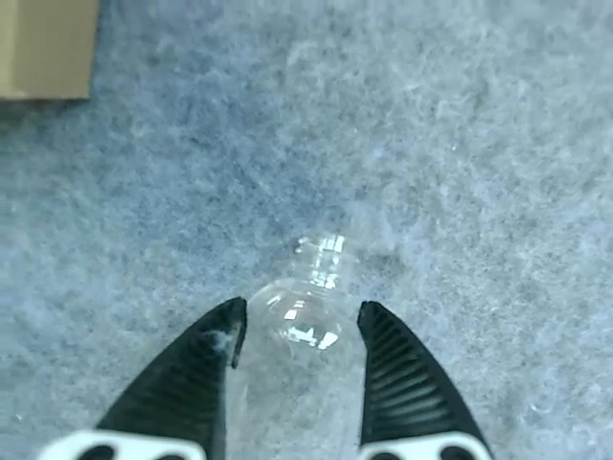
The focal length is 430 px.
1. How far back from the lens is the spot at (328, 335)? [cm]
Approximately 14.6 cm.
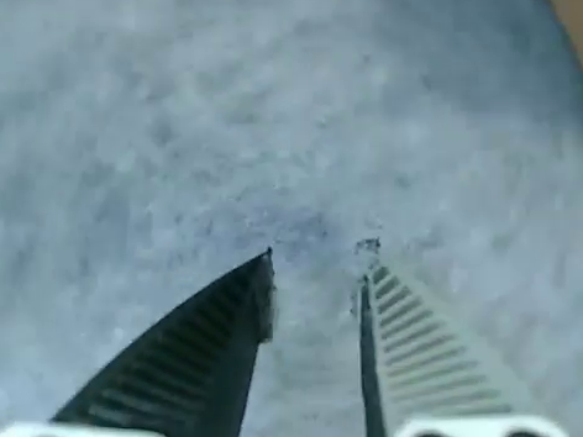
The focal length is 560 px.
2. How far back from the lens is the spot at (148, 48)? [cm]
Approximately 12.3 cm.
